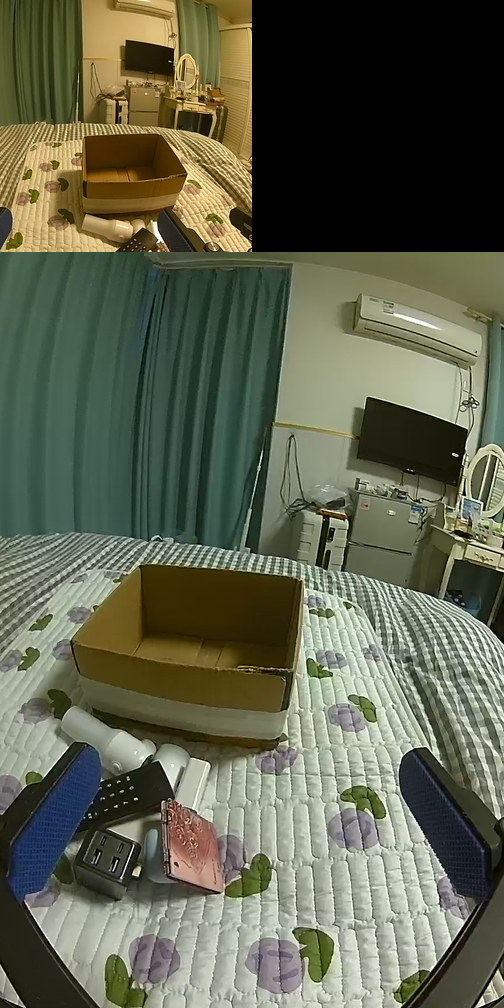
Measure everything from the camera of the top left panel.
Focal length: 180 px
Quick one: the spot at (96, 218) or the box at (131, 174), which is farther out from the camera? Reply in plain English.
That would be the box at (131, 174).
How far into the scene is the spot at (9, 250), counting from the camera? Reply in plain English.
Looks like 19.6 centimetres.
If you measured straight from the spot at (48, 110) to the box at (131, 174) with a ruler, what would you get? Reply in plain English.
~213.3 centimetres
